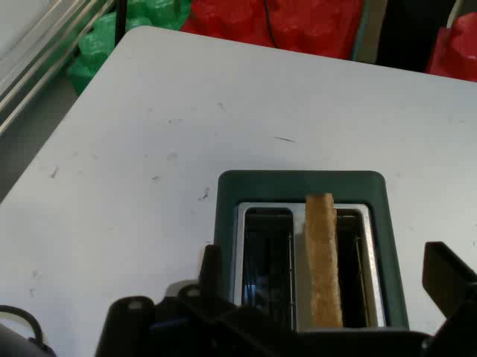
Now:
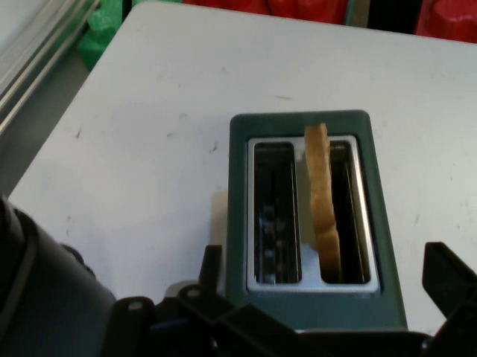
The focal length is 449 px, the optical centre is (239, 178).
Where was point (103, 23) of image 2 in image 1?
[94, 48]
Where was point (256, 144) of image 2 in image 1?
[248, 209]
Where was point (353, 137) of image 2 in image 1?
[365, 206]
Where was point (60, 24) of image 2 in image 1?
[47, 49]
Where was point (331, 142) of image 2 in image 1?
[338, 211]
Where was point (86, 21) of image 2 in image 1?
[77, 45]
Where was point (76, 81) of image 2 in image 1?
[64, 108]
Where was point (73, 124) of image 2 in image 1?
[49, 161]
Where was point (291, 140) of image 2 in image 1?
[289, 206]
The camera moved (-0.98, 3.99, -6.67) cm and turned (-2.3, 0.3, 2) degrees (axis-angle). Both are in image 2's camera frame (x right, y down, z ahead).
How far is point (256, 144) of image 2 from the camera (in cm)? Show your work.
Same point in image 1: (248, 209)
Lens distortion: small
Without the rotation = (248, 209) rotated by (2.3, -0.3, -2) degrees = (246, 191)
Parallax in y = 191 - 144 = 47 px
Pixels from centre = 191 - 178 = 13 px
Depth = (focal length × move down - pixels from centre × move ahead) / parallax = (449 × 3.99 - 13 × (-6.67)) / 47 = (1791.51 - (-86.71)) / 47 = 1878.22 / 47 = 40.0 cm
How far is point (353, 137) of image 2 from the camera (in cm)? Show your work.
Same point in image 1: (365, 206)
Lens distortion: small
Without the rotation = (365, 206) rotated by (2.3, -0.3, -2) degrees = (363, 184)
Parallax in y = 184 - 137 = 47 px
Pixels from centre = 184 - 178 = 6 px
Depth = (focal length × move down - pixels from centre × move ahead) / parallax = (449 × 3.99 - 6 × (-6.67)) / 47 = (1791.51 - (-40.02)) / 47 = 1831.53 / 47 = 39.0 cm
